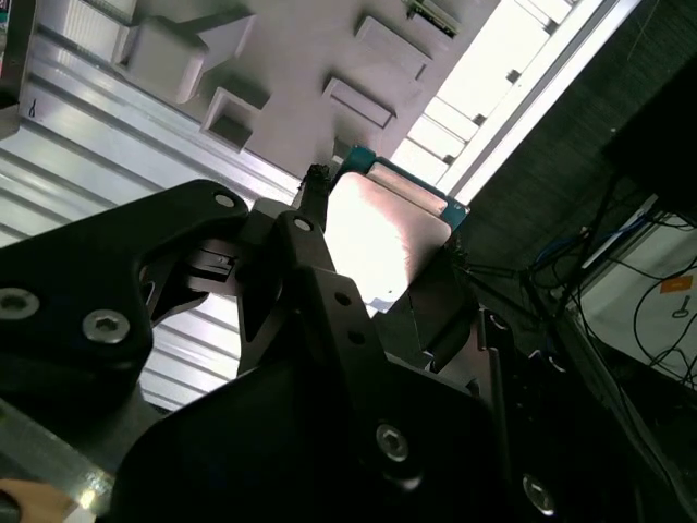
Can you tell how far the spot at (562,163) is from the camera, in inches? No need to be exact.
Roughly 49 in.

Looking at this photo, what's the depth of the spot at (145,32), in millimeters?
Roughly 188 mm.

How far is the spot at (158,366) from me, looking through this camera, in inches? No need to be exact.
Roughly 20 in.

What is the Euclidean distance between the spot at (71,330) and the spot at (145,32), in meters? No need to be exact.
Roughly 0.18 m.

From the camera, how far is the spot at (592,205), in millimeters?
Roughly 1305 mm.

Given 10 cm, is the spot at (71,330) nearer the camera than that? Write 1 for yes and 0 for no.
1

